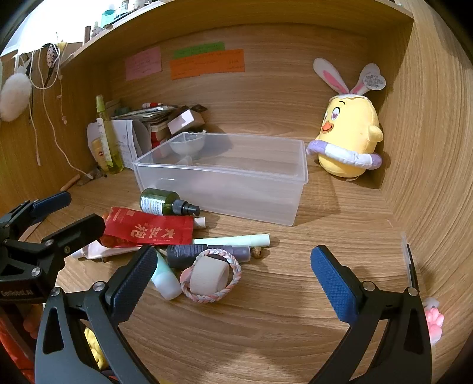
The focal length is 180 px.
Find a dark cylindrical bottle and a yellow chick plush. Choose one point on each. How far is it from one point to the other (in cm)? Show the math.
Dark cylindrical bottle: at (156, 201), depth ≈ 24.0 cm
Yellow chick plush: at (350, 133), depth ≈ 26.0 cm
Gap across the image ≈ 33.5 cm
Depth gap = 26.0 − 24.0 = 2.0 cm
Distance = √(gap across the image² + depth gap²) = √(33.5² + 2.0²) = 33.6 cm
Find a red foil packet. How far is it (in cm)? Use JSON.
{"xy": [137, 227], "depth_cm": 20.7}
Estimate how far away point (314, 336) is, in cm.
11.4
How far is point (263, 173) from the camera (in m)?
0.21
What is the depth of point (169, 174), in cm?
25.0
